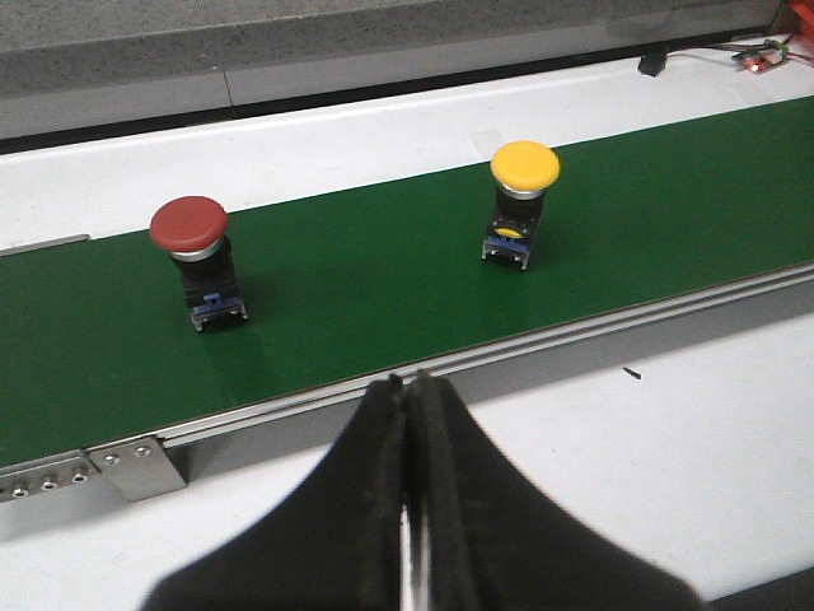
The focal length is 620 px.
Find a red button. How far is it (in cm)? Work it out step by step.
Location: (187, 223)
Edge pixels: (150, 224), (227, 224)
Size in the image = 227 - 150 = 77 px
Physical size ≈ 3.7 cm
Depth = focal length * physical size / size in the image = 620 * 3.7 / 77 = 29.8 cm
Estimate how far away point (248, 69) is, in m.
0.560
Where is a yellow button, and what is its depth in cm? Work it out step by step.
Location: (524, 164)
Edge pixels: (491, 166), (560, 166)
Size in the image = 560 - 491 = 69 px
Physical size ≈ 3.6 cm
Depth = focal length * physical size / size in the image = 620 * 3.6 / 69 = 32.3 cm
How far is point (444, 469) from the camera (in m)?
0.084
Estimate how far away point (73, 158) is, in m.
0.555
